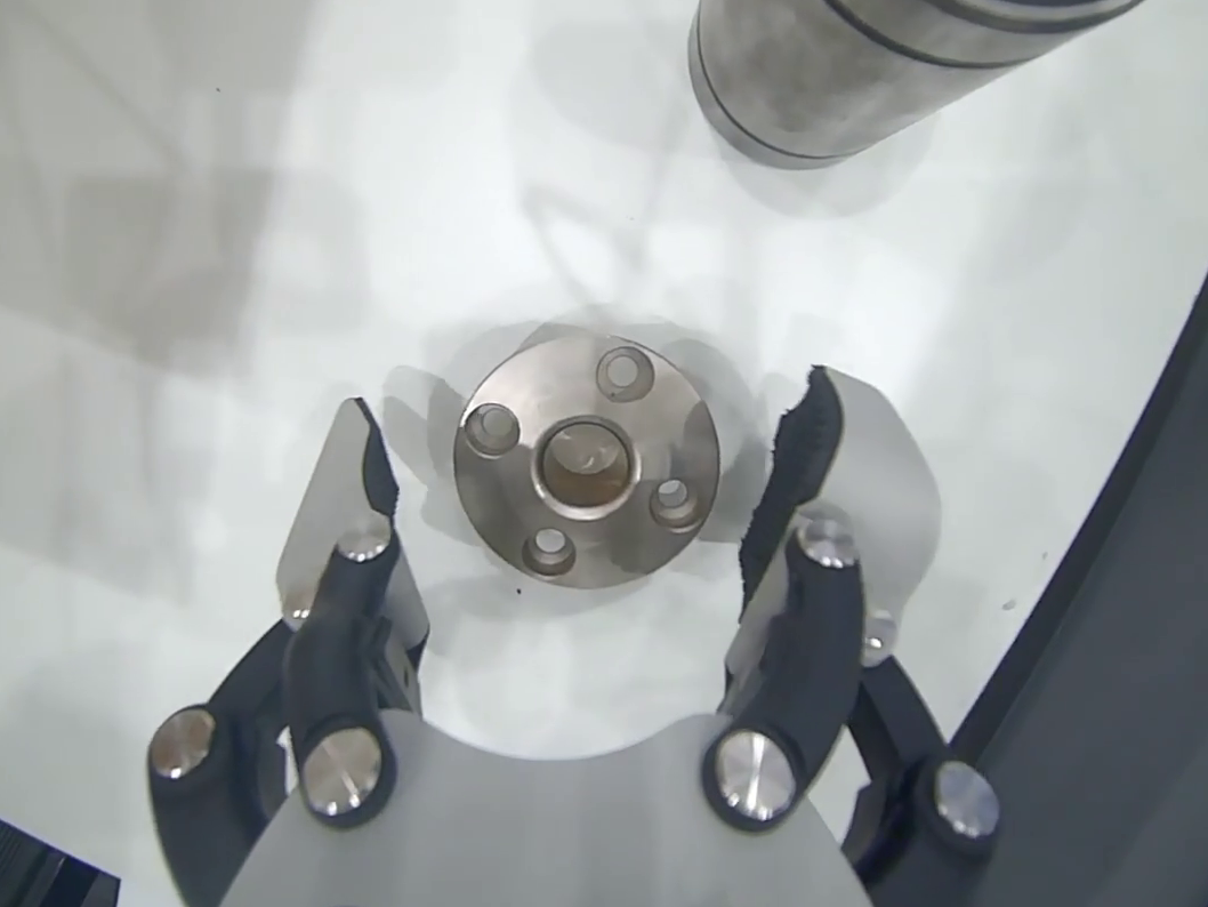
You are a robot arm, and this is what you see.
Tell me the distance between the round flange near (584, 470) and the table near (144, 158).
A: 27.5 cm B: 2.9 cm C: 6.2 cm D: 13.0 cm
D
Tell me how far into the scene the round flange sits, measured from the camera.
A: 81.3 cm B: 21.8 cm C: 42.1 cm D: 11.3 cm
D
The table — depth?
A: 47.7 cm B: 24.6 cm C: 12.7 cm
C
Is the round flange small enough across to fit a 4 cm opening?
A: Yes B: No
B
